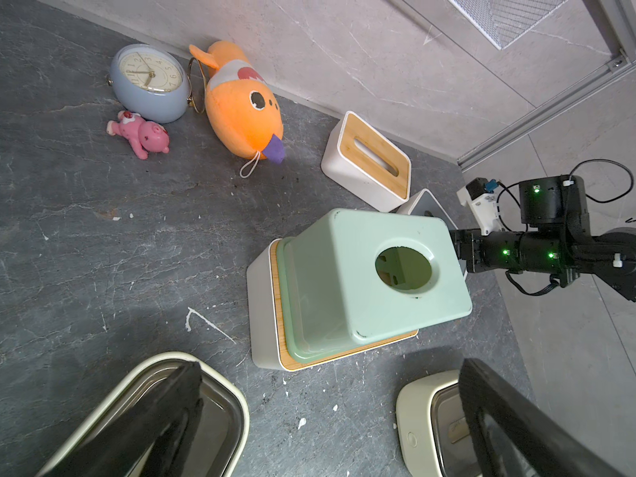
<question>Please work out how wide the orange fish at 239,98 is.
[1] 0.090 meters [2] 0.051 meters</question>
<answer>[1]</answer>
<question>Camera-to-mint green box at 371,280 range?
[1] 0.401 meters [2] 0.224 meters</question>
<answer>[2]</answer>
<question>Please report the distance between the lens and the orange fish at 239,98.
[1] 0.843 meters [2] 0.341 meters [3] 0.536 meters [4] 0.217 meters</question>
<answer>[2]</answer>
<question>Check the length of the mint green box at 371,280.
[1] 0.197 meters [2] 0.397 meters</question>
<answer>[1]</answer>
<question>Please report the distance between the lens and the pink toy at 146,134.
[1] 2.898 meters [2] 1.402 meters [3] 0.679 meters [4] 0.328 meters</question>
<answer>[4]</answer>
